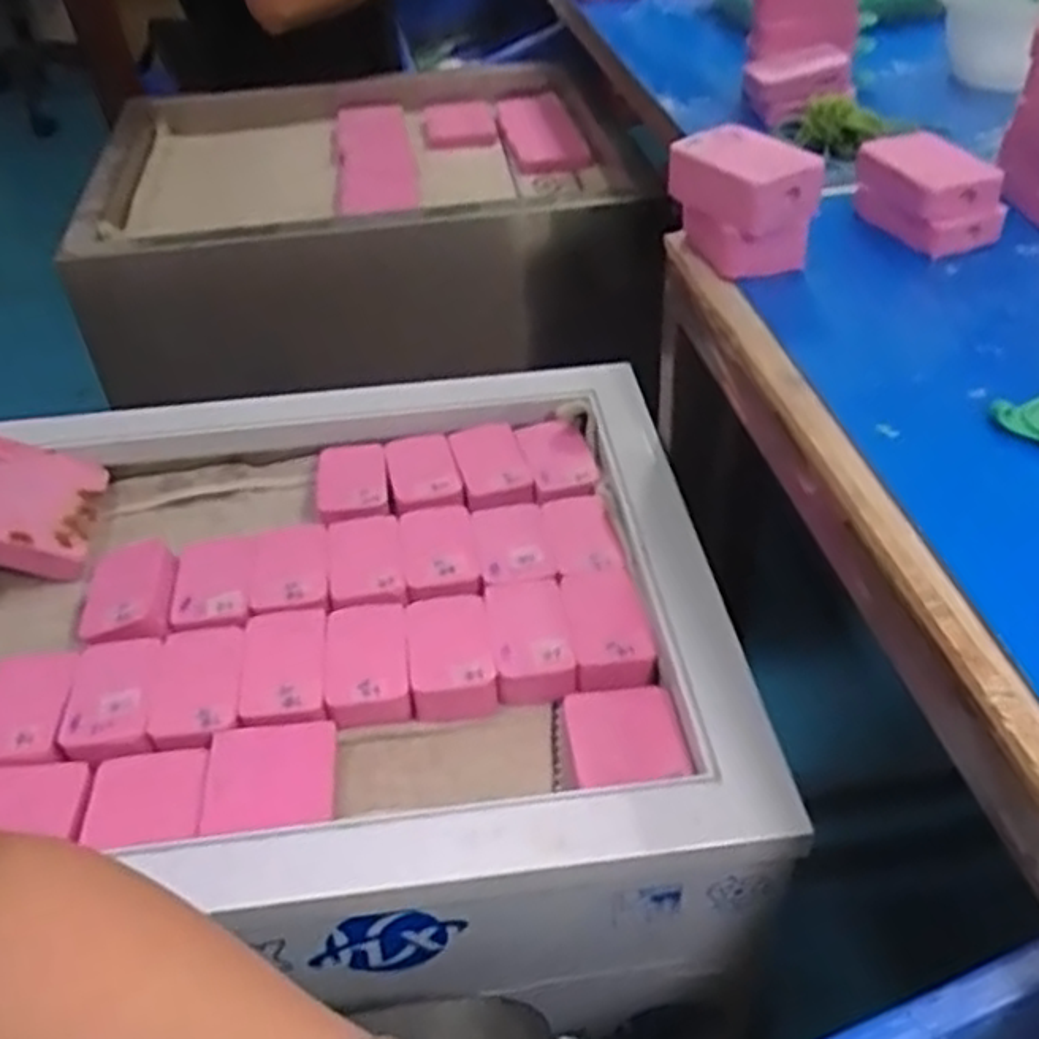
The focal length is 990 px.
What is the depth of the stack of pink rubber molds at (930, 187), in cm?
53.5
